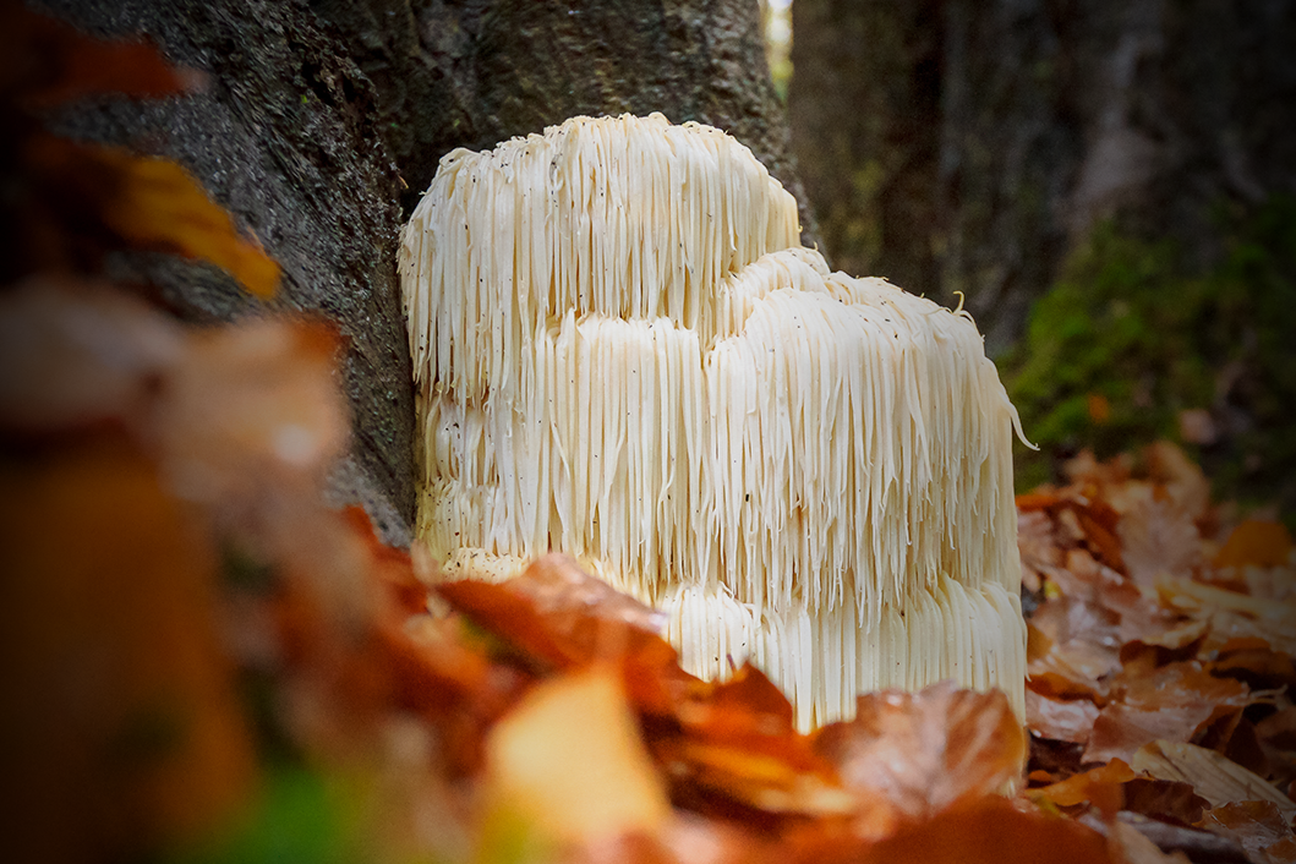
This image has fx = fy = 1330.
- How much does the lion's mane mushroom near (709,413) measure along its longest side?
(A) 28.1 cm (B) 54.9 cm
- (A)
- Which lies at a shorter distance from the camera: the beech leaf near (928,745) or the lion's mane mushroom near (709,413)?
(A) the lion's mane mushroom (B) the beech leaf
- (B)
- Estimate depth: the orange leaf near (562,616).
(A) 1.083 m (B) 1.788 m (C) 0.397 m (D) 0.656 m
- (C)
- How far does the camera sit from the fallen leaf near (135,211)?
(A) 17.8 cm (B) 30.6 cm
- (B)
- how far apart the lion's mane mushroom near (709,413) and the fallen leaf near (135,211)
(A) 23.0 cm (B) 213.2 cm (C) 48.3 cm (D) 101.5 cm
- (A)
